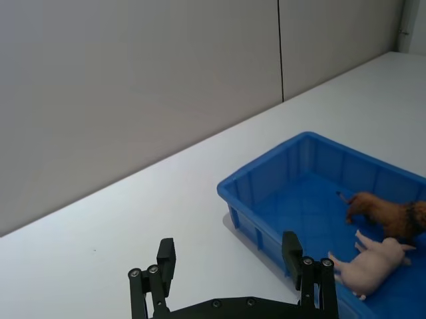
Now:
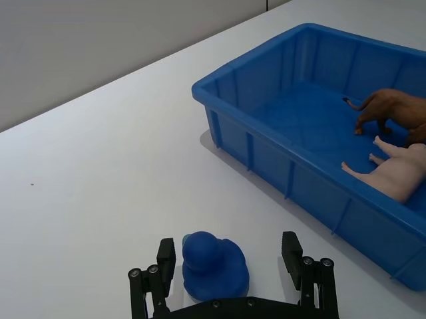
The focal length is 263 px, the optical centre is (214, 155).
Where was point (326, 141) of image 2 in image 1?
[321, 228]
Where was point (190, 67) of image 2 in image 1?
[217, 153]
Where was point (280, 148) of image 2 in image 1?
[276, 243]
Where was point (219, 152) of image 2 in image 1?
[237, 232]
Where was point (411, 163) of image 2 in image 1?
[381, 256]
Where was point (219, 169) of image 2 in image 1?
[236, 247]
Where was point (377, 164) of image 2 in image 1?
[359, 252]
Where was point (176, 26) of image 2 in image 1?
[208, 119]
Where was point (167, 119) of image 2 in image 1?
[198, 201]
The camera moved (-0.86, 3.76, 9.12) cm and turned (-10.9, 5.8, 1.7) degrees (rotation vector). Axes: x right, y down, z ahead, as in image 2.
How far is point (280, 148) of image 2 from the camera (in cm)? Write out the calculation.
In image 1: (276, 243)
Lens distortion: small
With the camera's turn undone = (276, 243) rotated by (10.9, -5.8, -1.7) degrees = (248, 188)
Shift in y = 188 - 148 = 40 px
Pixels from centre = 188 - 155 = 33 px
Depth = (focal length × move down - pixels from centre × move ahead) / shift = (263 × 3.76 - 33 × 9.12) / 40 = (988.88 - 300.96) / 40 = 687.92 / 40 = 17.2 cm
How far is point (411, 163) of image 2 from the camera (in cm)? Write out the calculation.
In image 1: (381, 256)
Lens distortion: small
With the camera's turn undone = (381, 256) rotated by (10.9, -5.8, -1.7) degrees = (341, 194)
Shift in x = 341 - 411 = -70 px
Pixels from centre = 341 - 214 = 127 px
Depth = (focal length × move right - pixels from centre × move ahead) / shift = (263 × (-0.86) - 127 × 9.12) / (-70) = (-226.18 - 1158.24) / (-70) = -1384.42 / (-70) = 19.8 cm
